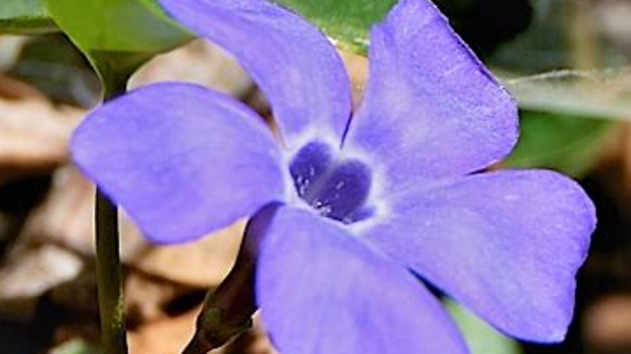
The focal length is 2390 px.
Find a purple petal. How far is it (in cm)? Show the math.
Position in the image: (498, 246)
Opposite edges: (374, 225), (579, 267)
Size in the image = √((579 − 374)² + (267 − 225)²) = 209 px
Real size ≈ 1.2 cm
Distance from the camera = focal length × real size ÷ size in the image = 2390 × 1.2 ÷ 209 = 13.7 cm
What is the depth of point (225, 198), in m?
0.123
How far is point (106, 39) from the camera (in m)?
0.135
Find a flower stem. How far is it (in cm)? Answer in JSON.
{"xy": [120, 346], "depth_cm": 14.3}
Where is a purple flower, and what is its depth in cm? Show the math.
Position in the image: (349, 188)
Opposite edges: (146, 86), (570, 307)
Size in the image = √((570 − 146)² + (307 − 86)²) = 478 px
Real size ≈ 2.6 cm
Distance from the camera = focal length × real size ÷ size in the image = 2390 × 2.6 ÷ 478 = 13.0 cm
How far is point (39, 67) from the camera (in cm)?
20.9
